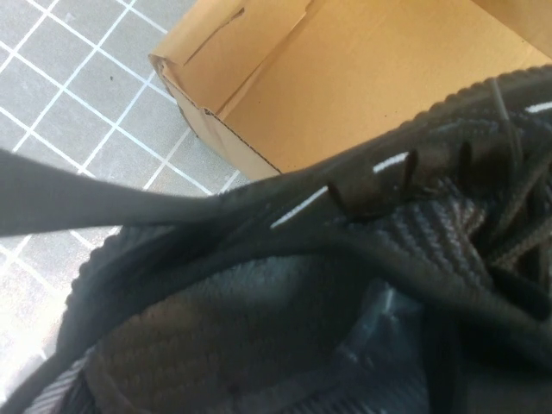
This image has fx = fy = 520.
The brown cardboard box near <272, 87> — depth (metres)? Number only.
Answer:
0.363
